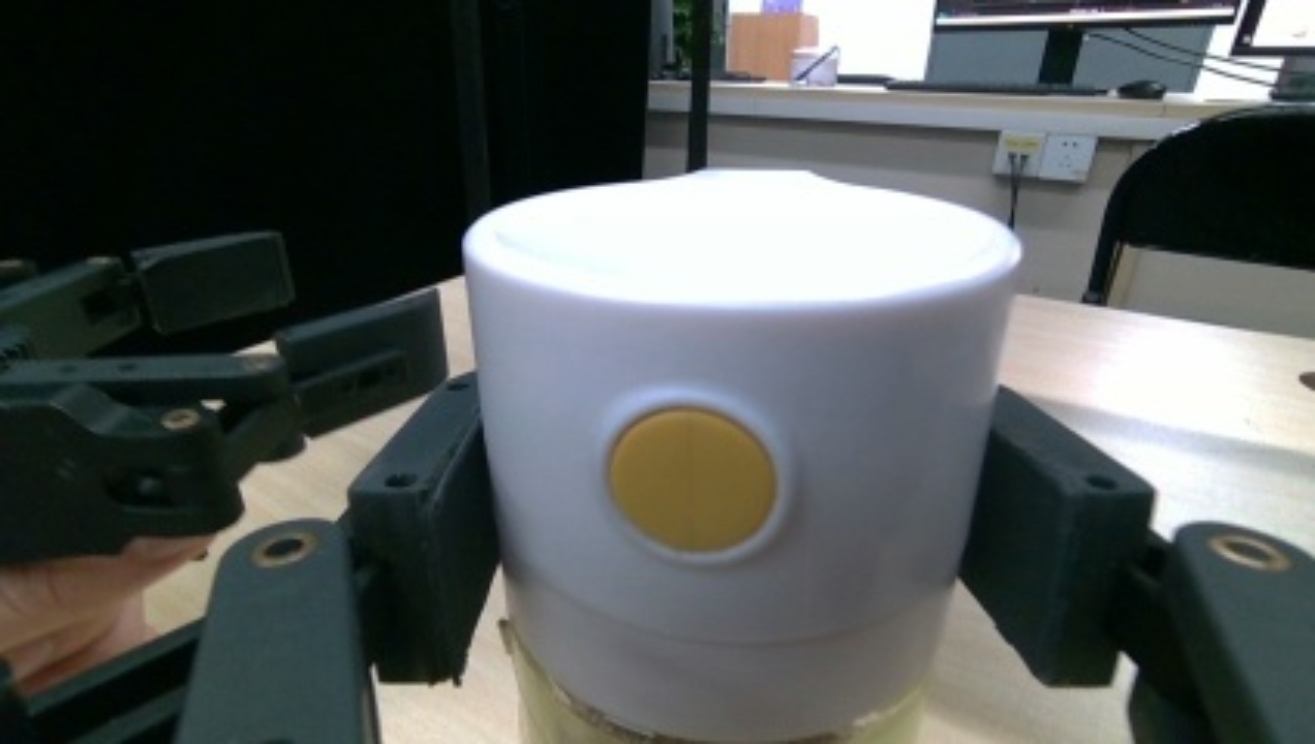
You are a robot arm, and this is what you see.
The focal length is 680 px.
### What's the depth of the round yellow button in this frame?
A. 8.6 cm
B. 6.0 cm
B

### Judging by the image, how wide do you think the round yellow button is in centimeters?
1.5 cm.

